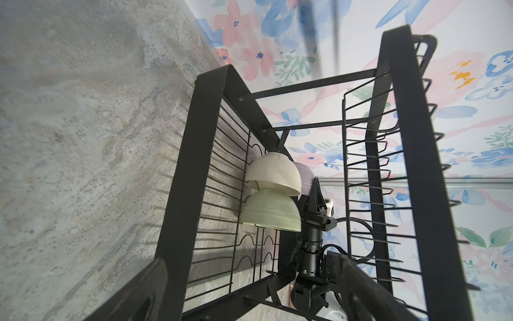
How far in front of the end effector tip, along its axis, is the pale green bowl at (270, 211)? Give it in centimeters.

16.0cm

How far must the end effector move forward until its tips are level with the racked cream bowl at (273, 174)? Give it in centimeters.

20.1cm

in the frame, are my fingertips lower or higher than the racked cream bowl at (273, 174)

Lower

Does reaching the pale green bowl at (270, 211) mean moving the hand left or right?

Right

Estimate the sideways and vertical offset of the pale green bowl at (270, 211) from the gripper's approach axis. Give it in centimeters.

Right by 2.8cm, then down by 10.5cm

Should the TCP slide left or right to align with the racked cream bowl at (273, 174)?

Right

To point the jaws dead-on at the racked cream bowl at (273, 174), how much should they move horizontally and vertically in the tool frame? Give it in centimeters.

Right by 3.5cm, then down by 6.4cm

